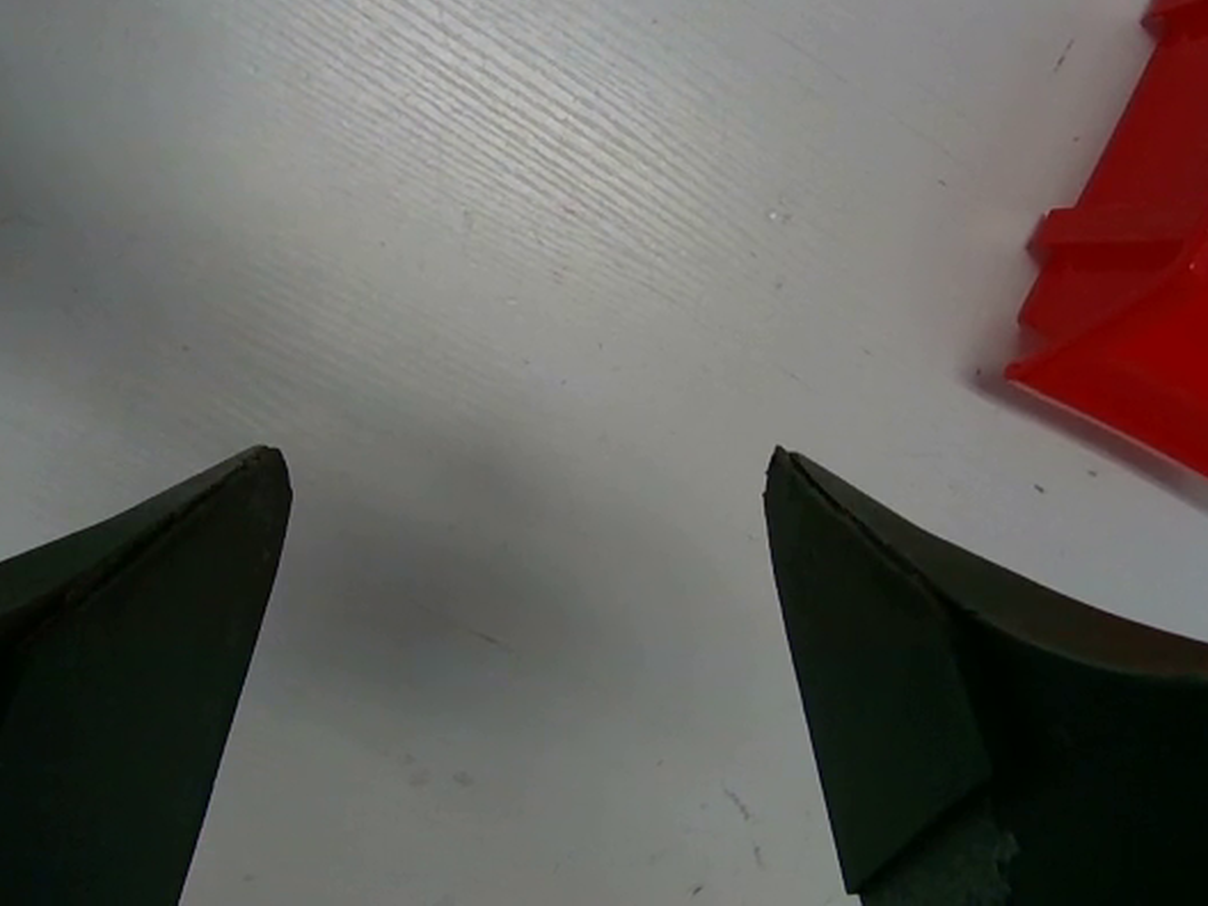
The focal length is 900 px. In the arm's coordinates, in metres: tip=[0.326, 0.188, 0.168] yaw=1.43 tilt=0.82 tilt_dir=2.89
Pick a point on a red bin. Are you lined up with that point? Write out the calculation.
Red bin: pixel (1161, 305)
Where the gripper would land if lowered straight down: (493, 385)
Gap right in the image: about 0.188 m
Gap up in the image: about 0.029 m
Image right, in the arm's axes = (cos(yaw), sin(yaw)) = (cos(1.43), sin(1.43)) = (0.140, 0.990)
Image up, in the arm's axes = (-sin(yaw), cos(yaw)) = (-0.990, 0.140)
Move = gap right * image right + gap up * image up = 0.188 * (0.140, 0.990) + 0.029 * (-0.990, 0.140) = (-0.002, 0.190) m
Target = tip + move = (0.326, 0.188) + (-0.002, 0.190) = (0.324, 0.378) m
Distance to move = sqrt((-0.002)^2 + 0.190^2) = 0.190 m
Lined up (within 0.02 m)? 0.190 >= 0.02, so no
